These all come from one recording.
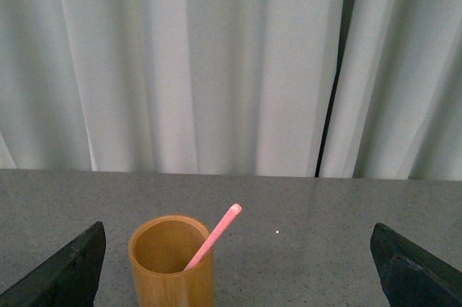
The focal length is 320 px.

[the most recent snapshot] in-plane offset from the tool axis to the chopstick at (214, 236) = 0.002 m left / 0.110 m down
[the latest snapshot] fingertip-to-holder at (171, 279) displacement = 0.039 m left / 0.160 m down / 0.112 m forward
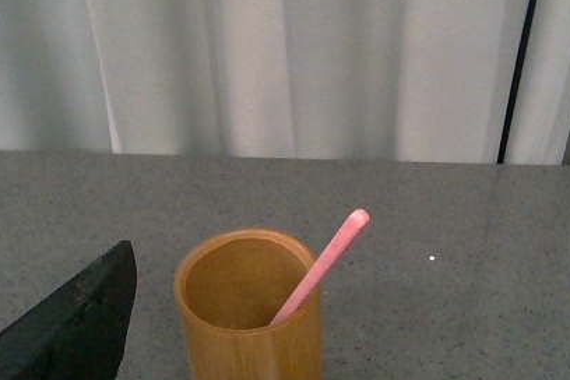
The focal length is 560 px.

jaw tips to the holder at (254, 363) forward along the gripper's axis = 0.112 m
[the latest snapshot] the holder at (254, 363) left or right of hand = left
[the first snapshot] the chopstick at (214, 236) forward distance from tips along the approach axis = 0.113 m
